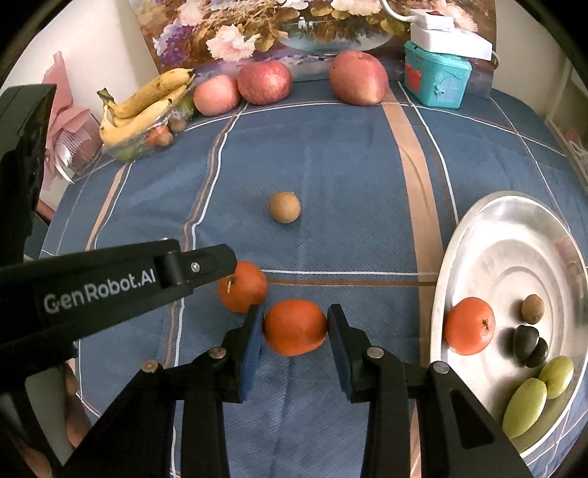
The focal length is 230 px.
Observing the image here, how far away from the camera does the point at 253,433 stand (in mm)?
133

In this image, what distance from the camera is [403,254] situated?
16.4 centimetres

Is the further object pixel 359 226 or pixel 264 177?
pixel 264 177

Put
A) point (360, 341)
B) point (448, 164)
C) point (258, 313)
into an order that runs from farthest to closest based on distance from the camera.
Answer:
1. point (448, 164)
2. point (258, 313)
3. point (360, 341)

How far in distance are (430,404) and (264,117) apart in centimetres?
32.5

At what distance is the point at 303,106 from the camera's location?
0.850 ft

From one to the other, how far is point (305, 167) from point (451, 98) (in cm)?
25.2

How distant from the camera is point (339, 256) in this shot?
6.88 inches

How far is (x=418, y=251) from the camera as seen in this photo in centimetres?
16.2

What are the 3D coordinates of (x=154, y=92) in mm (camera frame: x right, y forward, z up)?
(-220, 238, 253)

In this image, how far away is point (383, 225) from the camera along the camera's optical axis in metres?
0.17

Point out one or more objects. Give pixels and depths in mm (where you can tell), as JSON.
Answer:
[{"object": "teal box", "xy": [437, 79]}, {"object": "metal plate", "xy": [515, 250]}, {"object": "blue checked tablecloth", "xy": [349, 166], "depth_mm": 202}, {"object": "small brown round fruit", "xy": [284, 207], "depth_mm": 178}]

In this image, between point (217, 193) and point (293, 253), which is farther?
point (217, 193)

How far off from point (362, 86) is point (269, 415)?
346 millimetres

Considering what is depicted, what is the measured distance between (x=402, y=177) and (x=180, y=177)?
0.26 meters

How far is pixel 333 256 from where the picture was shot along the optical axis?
0.18 meters

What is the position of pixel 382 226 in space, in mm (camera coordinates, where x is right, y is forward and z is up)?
(73, 176, 22)

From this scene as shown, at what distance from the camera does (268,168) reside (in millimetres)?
223
